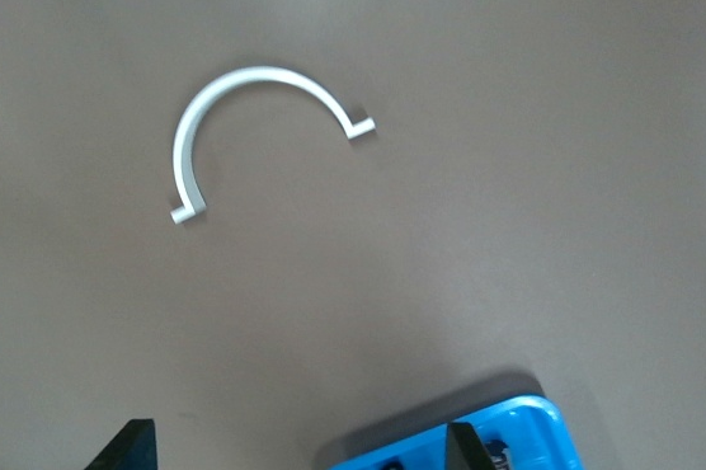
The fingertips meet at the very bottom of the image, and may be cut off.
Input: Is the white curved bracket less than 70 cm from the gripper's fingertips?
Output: yes
